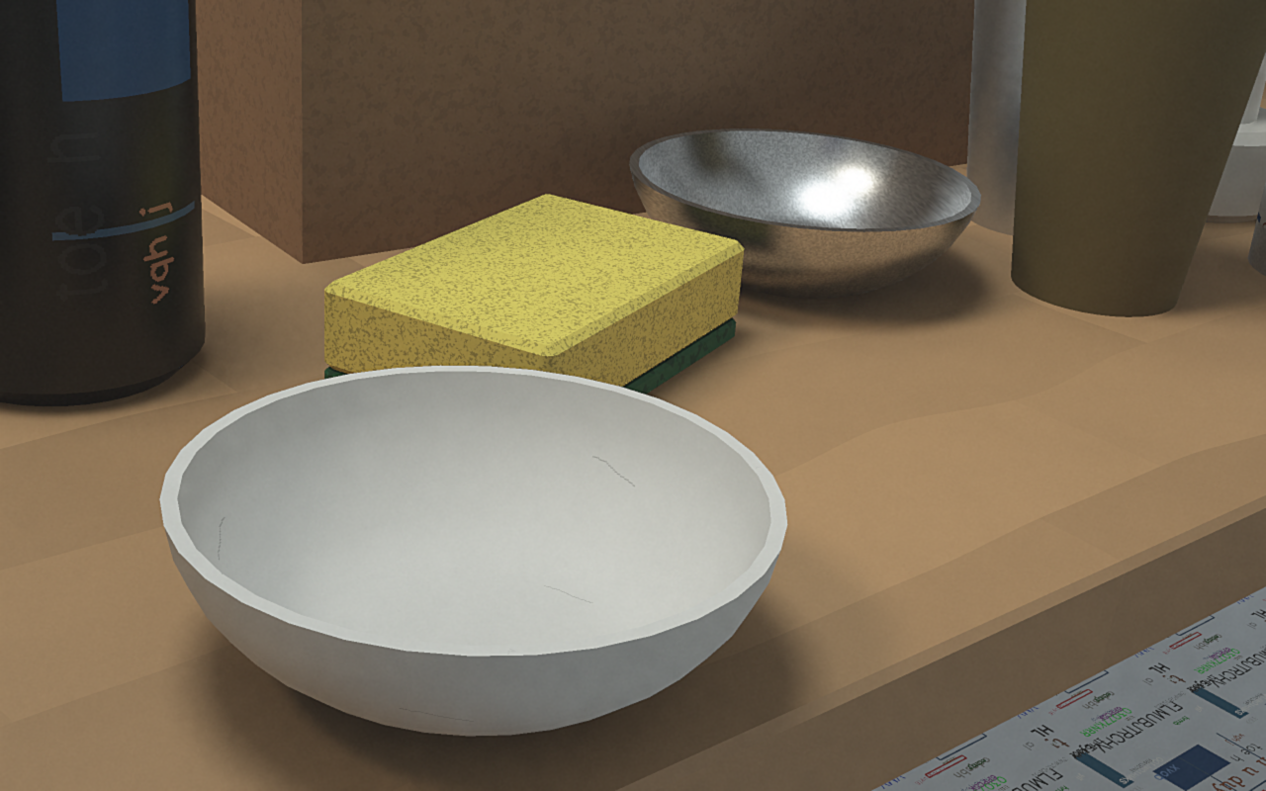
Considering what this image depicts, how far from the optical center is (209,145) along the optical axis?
554 mm

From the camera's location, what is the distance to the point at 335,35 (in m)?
0.490

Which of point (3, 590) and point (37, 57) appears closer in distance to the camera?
point (3, 590)

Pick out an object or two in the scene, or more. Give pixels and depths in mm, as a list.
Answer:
- sponge (543, 298): 418 mm

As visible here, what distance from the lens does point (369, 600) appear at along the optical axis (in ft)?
1.077

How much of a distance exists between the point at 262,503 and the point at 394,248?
209mm

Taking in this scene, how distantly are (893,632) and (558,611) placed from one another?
0.069 metres

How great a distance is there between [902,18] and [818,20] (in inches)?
1.69

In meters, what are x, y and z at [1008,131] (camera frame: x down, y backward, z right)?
(-0.092, -0.579, 0.130)

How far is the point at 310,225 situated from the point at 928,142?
0.268 metres

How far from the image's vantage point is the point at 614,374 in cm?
41.9

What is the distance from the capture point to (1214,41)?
481mm

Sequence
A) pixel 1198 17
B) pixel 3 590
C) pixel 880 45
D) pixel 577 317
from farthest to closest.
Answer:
pixel 880 45
pixel 1198 17
pixel 577 317
pixel 3 590

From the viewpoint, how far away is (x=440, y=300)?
0.411 m

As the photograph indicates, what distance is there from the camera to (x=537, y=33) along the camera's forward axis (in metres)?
0.532

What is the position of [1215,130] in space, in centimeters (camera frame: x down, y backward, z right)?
(-7.9, -49.9, 17.4)

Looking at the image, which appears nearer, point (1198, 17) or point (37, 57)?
point (37, 57)

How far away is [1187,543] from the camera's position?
39.1cm
